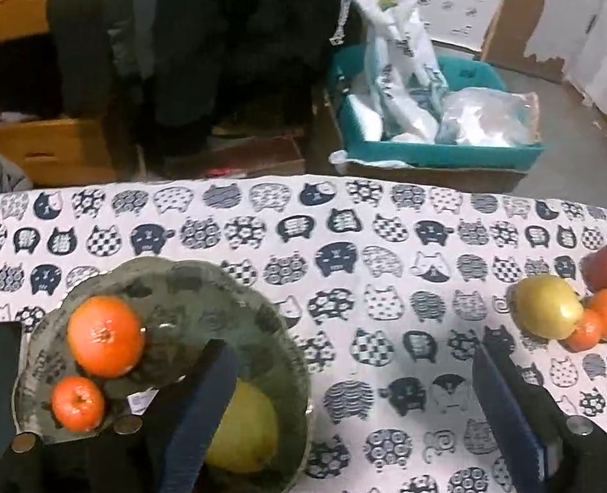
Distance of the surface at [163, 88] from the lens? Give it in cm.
51.3
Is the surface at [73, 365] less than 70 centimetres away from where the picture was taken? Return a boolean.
true
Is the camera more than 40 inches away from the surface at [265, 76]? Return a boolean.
false
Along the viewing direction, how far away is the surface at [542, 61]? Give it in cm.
150.5
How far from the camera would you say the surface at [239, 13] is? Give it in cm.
50.3
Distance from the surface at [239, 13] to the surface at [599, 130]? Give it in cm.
170.1
